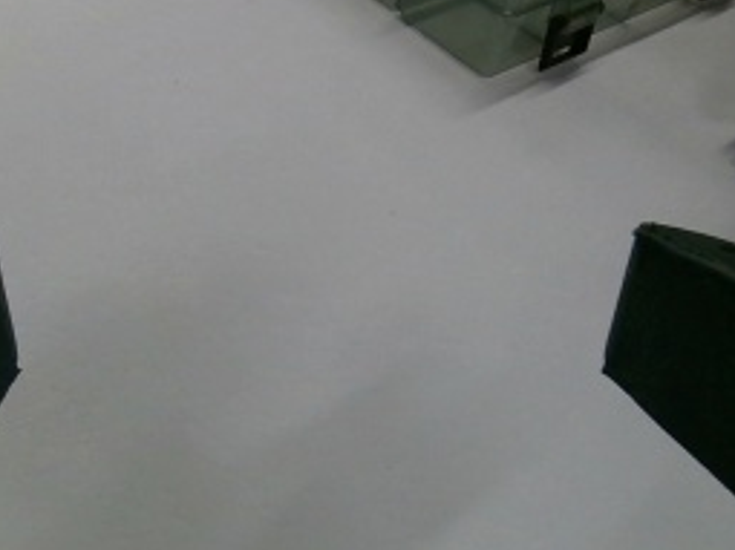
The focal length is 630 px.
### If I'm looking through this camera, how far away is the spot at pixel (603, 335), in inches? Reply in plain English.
The camera is separated from the spot at pixel (603, 335) by 8.2 in.

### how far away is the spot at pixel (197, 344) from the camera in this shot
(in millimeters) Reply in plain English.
Along the camera's viewing axis, the spot at pixel (197, 344) is 183 mm out.

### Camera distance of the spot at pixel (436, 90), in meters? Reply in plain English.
The spot at pixel (436, 90) is at a depth of 0.284 m.

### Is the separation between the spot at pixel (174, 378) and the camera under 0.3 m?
Yes

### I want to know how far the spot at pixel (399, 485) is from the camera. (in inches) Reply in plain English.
From where the picture was taken, the spot at pixel (399, 485) is about 6.6 in away.

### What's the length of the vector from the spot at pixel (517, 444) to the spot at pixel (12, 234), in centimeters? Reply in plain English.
Straight-line distance, the spot at pixel (517, 444) to the spot at pixel (12, 234): 17.3 cm.

